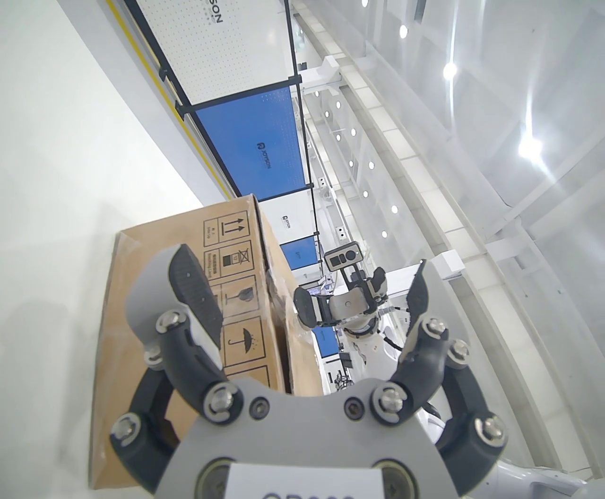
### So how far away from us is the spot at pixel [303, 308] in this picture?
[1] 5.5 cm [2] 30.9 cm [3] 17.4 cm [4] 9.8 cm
[2] 30.9 cm

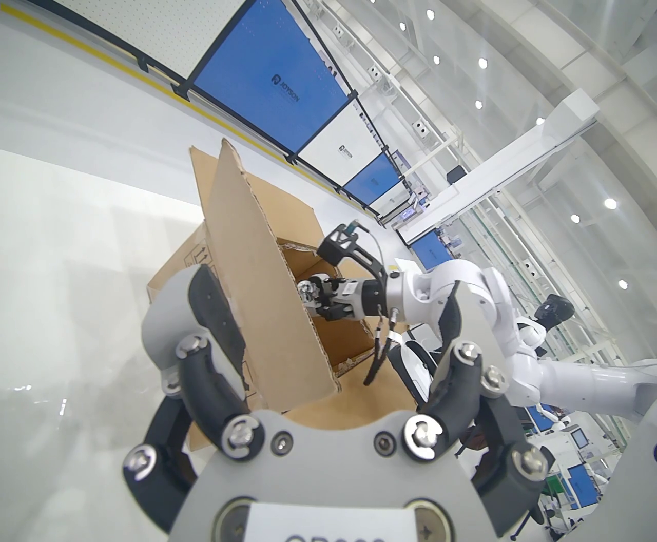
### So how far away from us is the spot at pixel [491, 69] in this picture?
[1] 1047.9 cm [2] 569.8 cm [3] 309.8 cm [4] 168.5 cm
[2] 569.8 cm

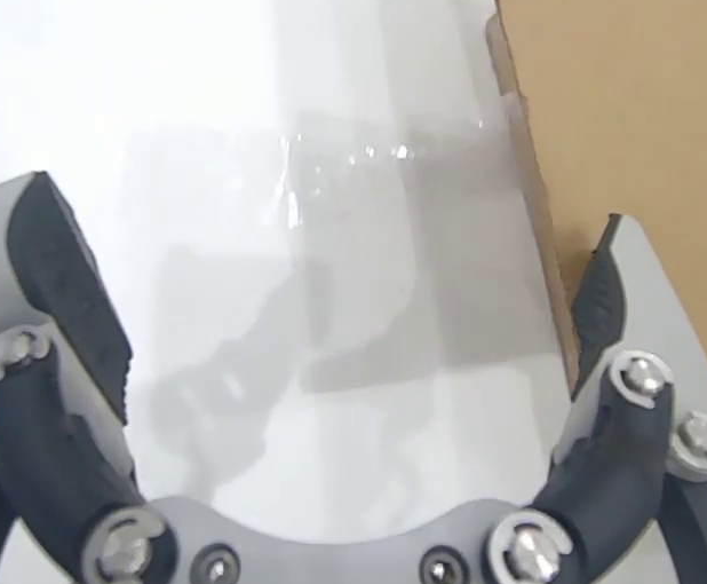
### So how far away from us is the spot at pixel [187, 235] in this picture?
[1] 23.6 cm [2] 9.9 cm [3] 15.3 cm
[1] 23.6 cm

